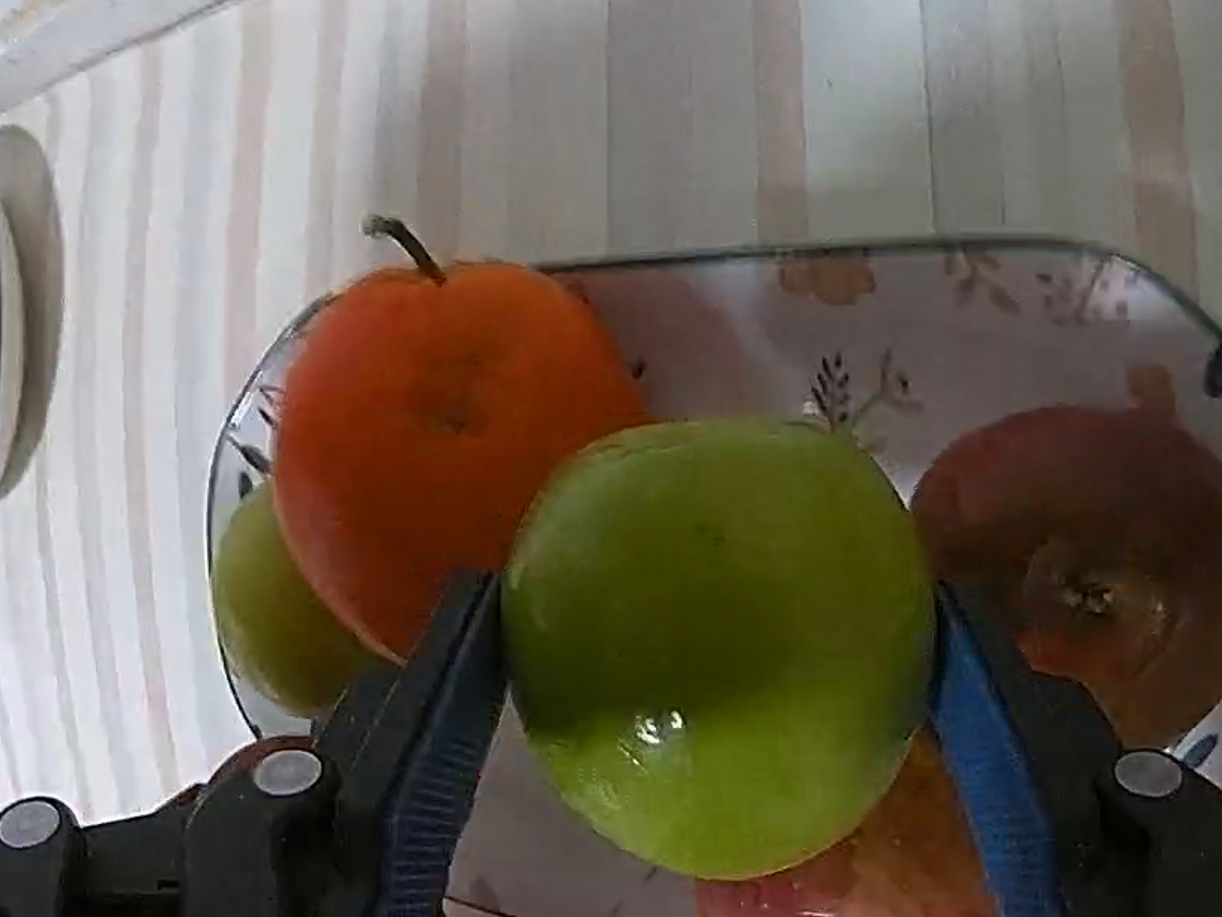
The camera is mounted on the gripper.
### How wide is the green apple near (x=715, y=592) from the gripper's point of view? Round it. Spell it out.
Five centimetres.

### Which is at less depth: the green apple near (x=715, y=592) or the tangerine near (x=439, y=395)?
The green apple.

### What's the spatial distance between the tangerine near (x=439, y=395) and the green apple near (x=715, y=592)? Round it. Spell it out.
Seven centimetres.

